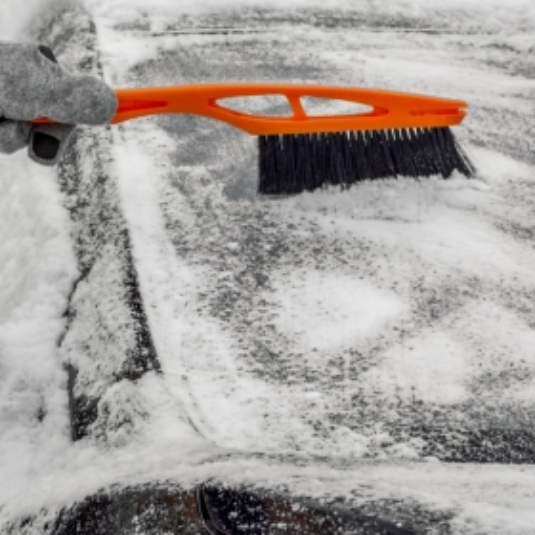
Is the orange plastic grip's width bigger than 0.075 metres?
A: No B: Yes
A: No
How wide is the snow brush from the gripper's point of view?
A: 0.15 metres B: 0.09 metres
B: 0.09 metres
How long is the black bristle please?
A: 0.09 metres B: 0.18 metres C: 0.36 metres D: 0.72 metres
B: 0.18 metres
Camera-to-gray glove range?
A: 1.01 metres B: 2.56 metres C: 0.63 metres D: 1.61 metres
D: 1.61 metres
